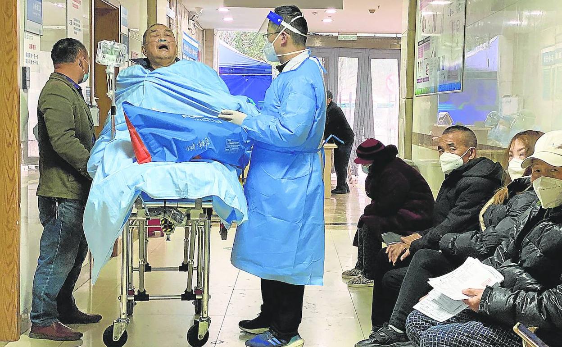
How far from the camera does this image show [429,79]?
5.78 m

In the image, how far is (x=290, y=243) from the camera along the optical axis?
2.85 metres

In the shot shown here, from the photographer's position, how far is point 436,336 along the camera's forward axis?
2.14m

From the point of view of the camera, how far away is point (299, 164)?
113 inches

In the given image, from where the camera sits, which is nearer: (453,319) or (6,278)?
(453,319)

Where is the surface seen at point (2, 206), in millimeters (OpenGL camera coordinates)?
(-1340, -159, -2963)

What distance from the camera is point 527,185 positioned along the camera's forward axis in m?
2.58

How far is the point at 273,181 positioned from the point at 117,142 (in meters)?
0.73

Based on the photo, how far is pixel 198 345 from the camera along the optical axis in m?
2.92

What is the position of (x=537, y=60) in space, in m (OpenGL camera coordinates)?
(1.33, 0.59, -3.19)

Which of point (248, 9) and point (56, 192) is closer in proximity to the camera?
point (56, 192)

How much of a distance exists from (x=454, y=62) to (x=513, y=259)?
9.58 feet

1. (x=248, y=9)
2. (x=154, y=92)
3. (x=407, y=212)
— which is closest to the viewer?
(x=154, y=92)

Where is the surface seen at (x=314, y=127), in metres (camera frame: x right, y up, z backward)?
(0.16, 0.21, -2.84)

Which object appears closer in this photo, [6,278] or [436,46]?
[6,278]

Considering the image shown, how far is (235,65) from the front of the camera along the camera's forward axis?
35.8 ft

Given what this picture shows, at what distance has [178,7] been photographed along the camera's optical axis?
8.56 metres

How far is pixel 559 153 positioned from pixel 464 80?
8.67 ft

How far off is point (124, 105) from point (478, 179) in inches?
65.2

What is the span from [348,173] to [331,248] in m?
6.15

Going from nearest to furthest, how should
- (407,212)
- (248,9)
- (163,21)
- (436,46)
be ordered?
(407,212) → (436,46) → (163,21) → (248,9)

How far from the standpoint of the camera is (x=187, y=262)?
346 cm

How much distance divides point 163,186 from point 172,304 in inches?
56.3
